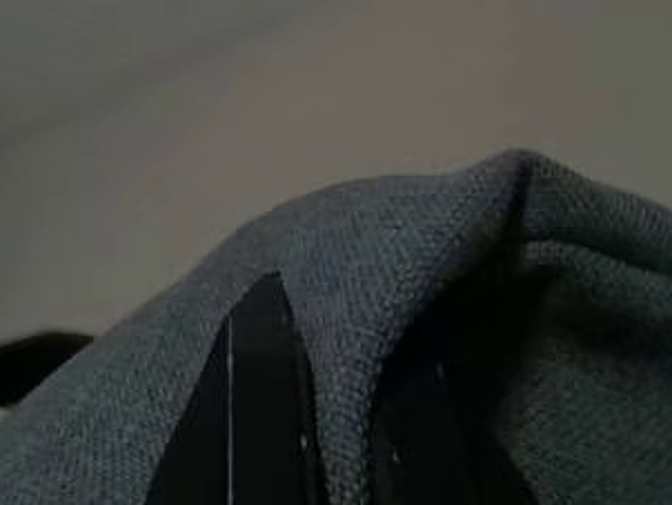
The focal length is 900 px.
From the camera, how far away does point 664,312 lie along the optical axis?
11.1 centimetres

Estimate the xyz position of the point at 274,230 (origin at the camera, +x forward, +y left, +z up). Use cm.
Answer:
(11.9, 0.8, 0.3)

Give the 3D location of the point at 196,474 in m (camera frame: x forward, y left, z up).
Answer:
(0.077, 0.012, -0.019)

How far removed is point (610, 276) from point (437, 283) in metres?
0.027

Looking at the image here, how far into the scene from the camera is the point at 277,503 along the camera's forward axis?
73 millimetres

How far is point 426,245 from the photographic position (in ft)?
0.311

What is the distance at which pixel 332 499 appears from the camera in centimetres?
7.9

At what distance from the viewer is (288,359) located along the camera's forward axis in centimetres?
8.8

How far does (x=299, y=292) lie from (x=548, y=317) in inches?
1.19

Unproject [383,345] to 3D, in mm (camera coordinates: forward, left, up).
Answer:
(87, -4, -9)

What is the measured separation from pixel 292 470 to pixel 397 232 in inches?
1.24

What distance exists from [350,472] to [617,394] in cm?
4.2

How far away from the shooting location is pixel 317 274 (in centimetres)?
10.0

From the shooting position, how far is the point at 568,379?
0.107m

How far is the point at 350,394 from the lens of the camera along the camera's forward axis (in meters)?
0.084

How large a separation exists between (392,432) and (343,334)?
1.3 centimetres

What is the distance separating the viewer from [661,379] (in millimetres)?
110
